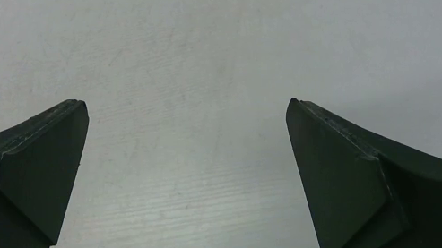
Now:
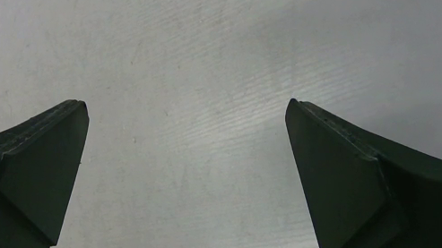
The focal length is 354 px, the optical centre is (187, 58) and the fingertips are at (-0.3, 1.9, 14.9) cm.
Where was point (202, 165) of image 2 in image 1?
[151, 141]
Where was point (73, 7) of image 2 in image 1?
[69, 20]
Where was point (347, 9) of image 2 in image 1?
[270, 47]
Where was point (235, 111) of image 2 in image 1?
[184, 106]
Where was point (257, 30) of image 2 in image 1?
[209, 54]
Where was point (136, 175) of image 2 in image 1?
[93, 148]
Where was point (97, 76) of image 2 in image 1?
[77, 71]
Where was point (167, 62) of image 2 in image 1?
[138, 67]
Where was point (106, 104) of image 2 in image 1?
[80, 92]
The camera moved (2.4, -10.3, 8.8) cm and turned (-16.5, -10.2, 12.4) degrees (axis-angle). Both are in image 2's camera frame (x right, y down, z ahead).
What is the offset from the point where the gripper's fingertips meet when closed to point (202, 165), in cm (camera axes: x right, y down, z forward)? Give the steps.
Match in image 1: (151, 141)
Lens distortion: small
Corrected for the turn = (151, 141) rotated by (16.5, 10.2, -12.4) degrees = (222, 37)
Parallax in y = 37 - 165 = -128 px
Pixels from centre = 37 - 58 = -21 px
Depth = (focal length * move down - pixels from centre * move ahead) / parallax = (354 * (-10.3) - (-21) * 8.8) / (-128) = (-3646.2 - (-184.8)) / (-128) = -3461.4 / (-128) = 27.0 cm
Right of the camera = (x - centre x) * depth / focal length = (202 - 187) * 27.0 / 354 = 1.1 cm
Down from the camera = (y - centre y) * depth / focal length = (165 - 58) * 27.0 / 354 = 8.2 cm
From the fingertips = (right, down, depth) - fingertips = (1.1, 8.2, 27.0) - (-0.3, 1.9, 14.9) = (1.4, 6.3, 12.1) cm
If I closed now, would that point be between the fingertips? no
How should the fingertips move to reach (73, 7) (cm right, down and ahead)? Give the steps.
Match in image 1: (69, 20)
Lens distortion: small
Corrected for the turn = (69, 20) rotated by (16.5, 10.2, -12.4) degrees = (114, -64)
Parallax in y = -64 - 7 = -71 px
Pixels from centre = -64 - 58 = -122 px
Depth = (focal length * move down - pixels from centre * move ahead) / parallax = (354 * (-10.3) - (-122) * 8.8) / (-71) = (-3646.2 - (-1073.6)) / (-71) = -2572.6 / (-71) = 36.2 cm
Right of the camera = (x - centre x) * depth / focal length = (73 - 187) * 36.2 / 354 = -11.7 cm
Down from the camera = (y - centre y) * depth / focal length = (7 - 58) * 36.2 / 354 = -5.2 cm
From the fingertips = (right, down, depth) - fingertips = (-11.7, -5.2, 36.2) - (-0.3, 1.9, 14.9) = (-11.4, -7.1, 21.3) cm
If I closed now, would that point be between the fingertips? no
